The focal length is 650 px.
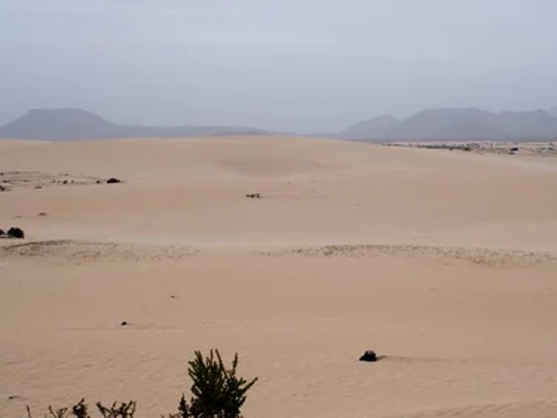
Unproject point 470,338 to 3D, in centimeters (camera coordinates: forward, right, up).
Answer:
(855, 257, -173)

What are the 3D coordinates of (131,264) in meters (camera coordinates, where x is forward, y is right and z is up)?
(13.50, -2.96, -1.11)

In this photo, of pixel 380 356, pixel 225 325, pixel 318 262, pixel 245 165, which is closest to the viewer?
pixel 380 356

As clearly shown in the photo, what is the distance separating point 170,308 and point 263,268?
288cm

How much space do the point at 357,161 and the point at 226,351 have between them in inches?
1272

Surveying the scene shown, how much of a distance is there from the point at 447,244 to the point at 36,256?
29.8 feet

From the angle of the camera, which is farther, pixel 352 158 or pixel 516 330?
pixel 352 158

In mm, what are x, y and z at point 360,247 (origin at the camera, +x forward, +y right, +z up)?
(14466, 1837, -867)

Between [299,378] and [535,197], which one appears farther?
[535,197]

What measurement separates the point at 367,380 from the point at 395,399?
68cm

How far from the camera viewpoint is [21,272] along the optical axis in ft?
41.6

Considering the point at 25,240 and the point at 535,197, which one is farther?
the point at 535,197

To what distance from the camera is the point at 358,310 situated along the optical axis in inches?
402

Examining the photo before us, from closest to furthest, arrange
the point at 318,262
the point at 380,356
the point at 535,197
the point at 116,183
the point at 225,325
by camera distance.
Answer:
the point at 380,356
the point at 225,325
the point at 318,262
the point at 535,197
the point at 116,183

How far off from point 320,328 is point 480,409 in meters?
3.74

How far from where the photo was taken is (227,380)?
15.5ft

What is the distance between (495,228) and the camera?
1813 cm

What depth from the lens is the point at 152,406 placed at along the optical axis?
20.6ft

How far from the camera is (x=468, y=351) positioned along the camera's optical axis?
25.9 ft

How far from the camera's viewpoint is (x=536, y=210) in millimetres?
20594

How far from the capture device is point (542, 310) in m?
9.95

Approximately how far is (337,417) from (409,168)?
33090 mm

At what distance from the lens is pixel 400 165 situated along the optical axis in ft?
129
